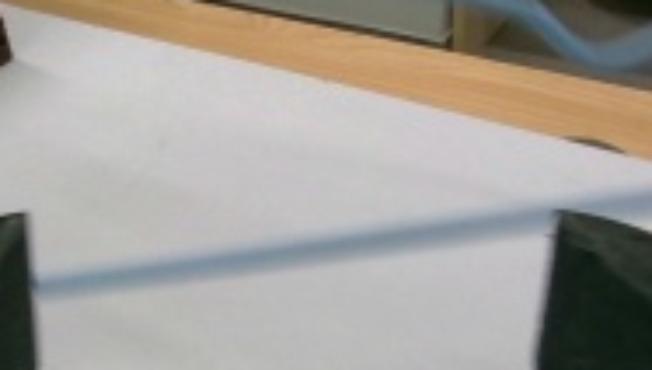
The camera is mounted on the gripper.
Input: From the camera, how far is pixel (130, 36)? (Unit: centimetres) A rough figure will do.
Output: 53
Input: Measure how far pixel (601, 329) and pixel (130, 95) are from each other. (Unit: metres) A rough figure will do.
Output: 0.41
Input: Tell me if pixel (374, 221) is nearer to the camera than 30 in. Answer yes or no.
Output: yes
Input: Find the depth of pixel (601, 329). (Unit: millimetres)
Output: 89
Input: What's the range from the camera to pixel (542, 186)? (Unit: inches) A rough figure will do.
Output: 15
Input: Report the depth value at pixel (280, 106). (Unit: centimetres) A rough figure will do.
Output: 44
